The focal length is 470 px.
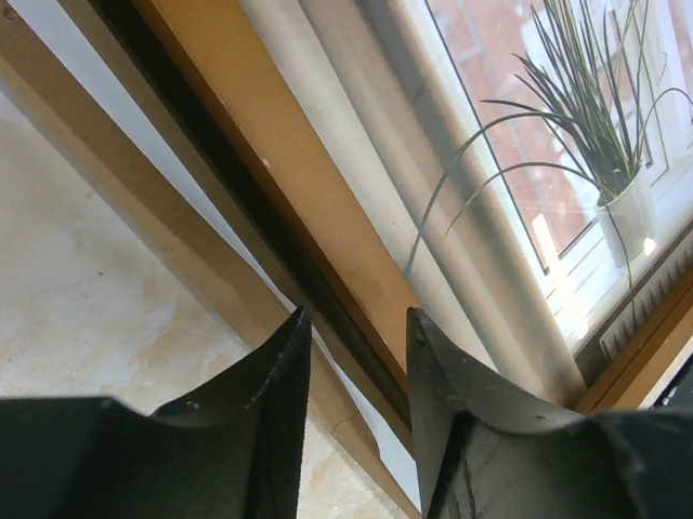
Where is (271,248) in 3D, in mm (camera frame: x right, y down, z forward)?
(-26, -4, 162)

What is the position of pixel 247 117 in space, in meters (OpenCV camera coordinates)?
(-0.028, -0.041, 0.134)

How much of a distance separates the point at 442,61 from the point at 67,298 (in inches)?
6.17

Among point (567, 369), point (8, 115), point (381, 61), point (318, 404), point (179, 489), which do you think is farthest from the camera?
point (567, 369)

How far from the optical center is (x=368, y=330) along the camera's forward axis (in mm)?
173

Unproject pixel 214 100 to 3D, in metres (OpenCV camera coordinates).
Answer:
(-0.037, -0.045, 0.132)

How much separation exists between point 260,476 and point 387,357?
0.355ft

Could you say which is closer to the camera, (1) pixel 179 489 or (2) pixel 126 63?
(1) pixel 179 489

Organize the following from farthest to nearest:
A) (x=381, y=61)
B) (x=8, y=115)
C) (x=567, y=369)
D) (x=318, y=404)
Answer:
(x=567, y=369) > (x=318, y=404) > (x=381, y=61) > (x=8, y=115)

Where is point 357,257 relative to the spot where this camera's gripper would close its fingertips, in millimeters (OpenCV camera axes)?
(-1, -20, 10)

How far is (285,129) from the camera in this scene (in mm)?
140

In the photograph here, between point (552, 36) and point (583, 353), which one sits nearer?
point (552, 36)

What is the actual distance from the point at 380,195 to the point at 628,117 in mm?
157

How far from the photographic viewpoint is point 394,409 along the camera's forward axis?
199 mm

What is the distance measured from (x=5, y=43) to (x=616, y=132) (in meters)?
0.259

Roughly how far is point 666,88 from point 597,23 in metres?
0.070

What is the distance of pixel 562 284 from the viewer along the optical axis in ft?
0.805

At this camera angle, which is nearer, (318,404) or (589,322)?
(318,404)

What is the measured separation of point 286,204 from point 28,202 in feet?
0.240

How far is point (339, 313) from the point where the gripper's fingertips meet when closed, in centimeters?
2.7

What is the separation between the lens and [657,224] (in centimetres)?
27.5

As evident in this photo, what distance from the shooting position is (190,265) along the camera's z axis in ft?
0.522

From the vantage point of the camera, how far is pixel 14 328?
0.460 ft

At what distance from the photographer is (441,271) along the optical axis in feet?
0.667

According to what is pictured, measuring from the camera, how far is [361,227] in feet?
0.516

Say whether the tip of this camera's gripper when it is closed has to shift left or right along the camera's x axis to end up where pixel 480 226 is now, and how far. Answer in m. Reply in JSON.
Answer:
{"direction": "right", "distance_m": 0.055}

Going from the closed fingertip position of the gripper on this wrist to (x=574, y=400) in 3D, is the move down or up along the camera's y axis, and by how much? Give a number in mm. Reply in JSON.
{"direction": "down", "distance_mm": 63}
